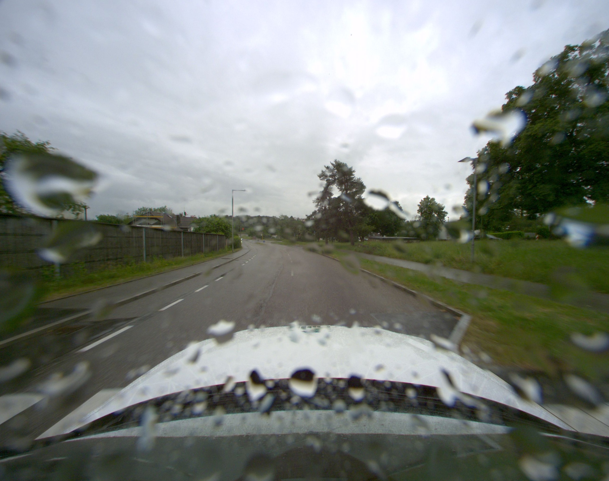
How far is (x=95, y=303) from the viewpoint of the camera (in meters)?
5.68

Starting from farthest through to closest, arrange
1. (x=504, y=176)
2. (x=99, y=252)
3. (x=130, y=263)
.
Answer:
(x=504, y=176) → (x=130, y=263) → (x=99, y=252)

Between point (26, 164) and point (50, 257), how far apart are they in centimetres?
491

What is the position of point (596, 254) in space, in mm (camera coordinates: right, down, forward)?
(10037, 543, 7935)

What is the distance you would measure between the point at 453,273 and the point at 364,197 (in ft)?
106

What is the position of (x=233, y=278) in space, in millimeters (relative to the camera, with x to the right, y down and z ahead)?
(-3291, 1713, 9947)

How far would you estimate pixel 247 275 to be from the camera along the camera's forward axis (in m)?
10.5

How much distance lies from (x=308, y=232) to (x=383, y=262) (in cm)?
6434

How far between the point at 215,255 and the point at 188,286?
54.1ft

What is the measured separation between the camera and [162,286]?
26.7ft

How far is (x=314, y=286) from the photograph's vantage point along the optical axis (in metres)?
7.62

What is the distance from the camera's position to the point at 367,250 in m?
22.9

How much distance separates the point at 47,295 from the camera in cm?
630

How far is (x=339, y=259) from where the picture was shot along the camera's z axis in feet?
53.4

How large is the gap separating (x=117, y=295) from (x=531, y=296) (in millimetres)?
11141

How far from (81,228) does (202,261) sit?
8.11 m

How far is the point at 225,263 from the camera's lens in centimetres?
1658

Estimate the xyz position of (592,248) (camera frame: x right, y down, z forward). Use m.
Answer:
(10.82, 0.33, 8.70)

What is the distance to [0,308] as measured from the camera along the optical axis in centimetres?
508

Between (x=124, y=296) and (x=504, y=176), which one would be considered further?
(x=504, y=176)

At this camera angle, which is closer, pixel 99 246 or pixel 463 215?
pixel 99 246

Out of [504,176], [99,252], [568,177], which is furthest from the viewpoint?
[504,176]
